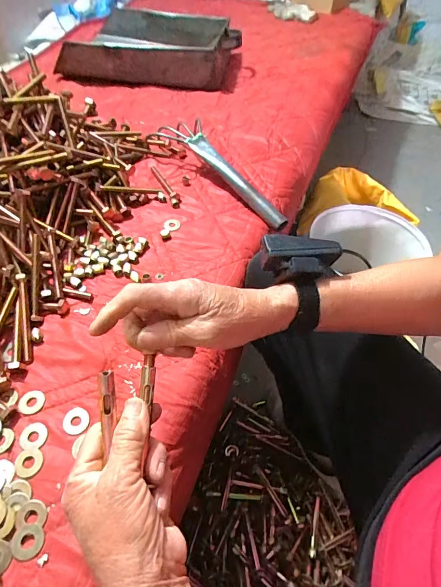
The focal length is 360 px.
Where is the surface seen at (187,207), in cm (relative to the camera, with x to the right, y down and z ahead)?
(-5.2, -13.5, 56.3)

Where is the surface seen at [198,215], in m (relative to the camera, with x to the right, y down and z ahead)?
(-0.035, -0.121, 0.554)

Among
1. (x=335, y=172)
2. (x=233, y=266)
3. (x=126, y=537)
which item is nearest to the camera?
(x=126, y=537)

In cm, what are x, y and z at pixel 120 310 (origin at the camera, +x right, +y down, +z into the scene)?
(-7.6, 1.3, 27.2)

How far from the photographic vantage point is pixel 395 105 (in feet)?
6.126

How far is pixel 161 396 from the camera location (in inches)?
14.53

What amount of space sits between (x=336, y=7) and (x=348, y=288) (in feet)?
5.165

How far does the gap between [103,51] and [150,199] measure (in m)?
0.441

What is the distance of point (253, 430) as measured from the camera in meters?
0.760

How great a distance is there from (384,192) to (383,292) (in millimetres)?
854

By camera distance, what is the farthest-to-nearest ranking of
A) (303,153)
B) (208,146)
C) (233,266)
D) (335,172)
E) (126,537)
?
1. (335,172)
2. (303,153)
3. (208,146)
4. (233,266)
5. (126,537)

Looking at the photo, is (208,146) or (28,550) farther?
(208,146)

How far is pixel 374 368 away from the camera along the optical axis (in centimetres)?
43.6

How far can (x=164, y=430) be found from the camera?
0.349 m

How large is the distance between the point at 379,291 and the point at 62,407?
328 mm

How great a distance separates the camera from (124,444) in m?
0.238

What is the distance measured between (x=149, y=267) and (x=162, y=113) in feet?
1.401

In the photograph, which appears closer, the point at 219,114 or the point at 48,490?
the point at 48,490

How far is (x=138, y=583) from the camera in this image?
19.9cm

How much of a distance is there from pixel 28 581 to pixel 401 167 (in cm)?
176.4

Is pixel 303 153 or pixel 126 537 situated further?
pixel 303 153

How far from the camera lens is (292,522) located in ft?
1.985

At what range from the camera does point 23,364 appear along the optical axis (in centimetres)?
38.7
